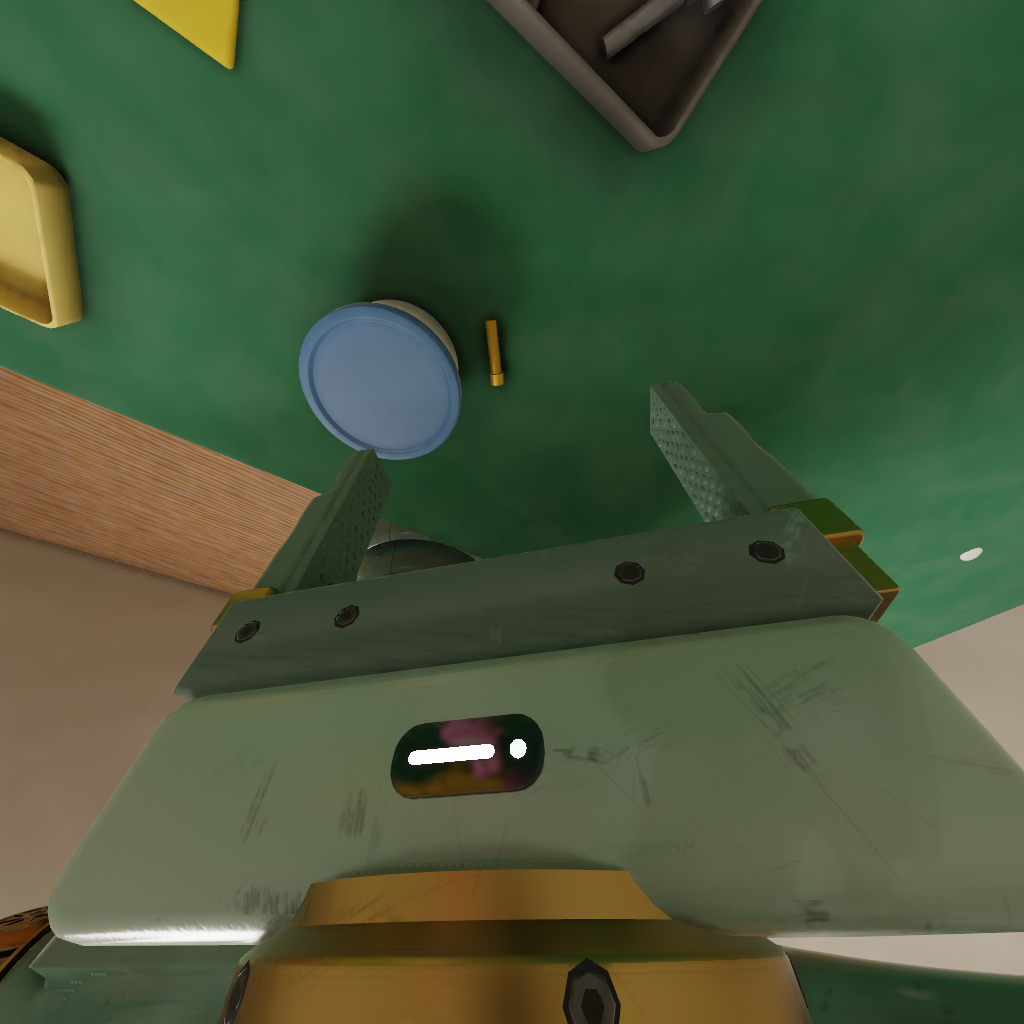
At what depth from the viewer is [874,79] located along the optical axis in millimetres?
166

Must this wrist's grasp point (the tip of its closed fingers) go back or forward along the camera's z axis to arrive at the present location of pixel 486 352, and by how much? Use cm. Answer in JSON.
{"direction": "forward", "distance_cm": 9.2}

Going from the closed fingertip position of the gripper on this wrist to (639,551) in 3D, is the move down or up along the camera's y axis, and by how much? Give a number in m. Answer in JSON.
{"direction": "down", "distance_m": 0.036}

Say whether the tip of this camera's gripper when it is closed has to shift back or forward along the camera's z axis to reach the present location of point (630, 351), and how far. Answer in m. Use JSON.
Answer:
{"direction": "forward", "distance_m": 0.092}

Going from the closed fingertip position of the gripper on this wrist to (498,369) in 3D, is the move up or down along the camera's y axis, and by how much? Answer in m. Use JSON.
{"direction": "up", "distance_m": 0.064}

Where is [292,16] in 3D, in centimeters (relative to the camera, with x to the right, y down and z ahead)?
(-9.2, -20.7, 15.3)

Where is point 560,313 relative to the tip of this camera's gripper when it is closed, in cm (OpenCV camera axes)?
(3.1, -9.3, 7.7)

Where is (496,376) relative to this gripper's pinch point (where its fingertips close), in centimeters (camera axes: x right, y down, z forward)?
(-0.9, -6.0, 9.2)

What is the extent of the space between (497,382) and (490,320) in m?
0.037

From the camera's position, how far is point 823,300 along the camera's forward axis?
0.224 metres

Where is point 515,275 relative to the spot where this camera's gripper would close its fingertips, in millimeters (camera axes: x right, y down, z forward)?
(3, -108, 64)

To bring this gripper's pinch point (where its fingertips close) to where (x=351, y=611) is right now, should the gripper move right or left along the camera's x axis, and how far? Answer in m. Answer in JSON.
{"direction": "left", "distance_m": 0.028}

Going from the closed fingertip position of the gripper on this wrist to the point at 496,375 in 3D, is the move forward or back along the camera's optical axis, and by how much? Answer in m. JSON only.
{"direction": "forward", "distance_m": 0.092}

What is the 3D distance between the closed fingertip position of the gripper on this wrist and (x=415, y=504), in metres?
0.195

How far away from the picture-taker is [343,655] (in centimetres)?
6.0

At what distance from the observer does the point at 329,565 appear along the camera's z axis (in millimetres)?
111

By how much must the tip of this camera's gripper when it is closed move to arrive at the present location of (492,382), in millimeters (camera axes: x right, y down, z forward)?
(-12, -57, 96)

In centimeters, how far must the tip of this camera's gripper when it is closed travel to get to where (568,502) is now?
18.3
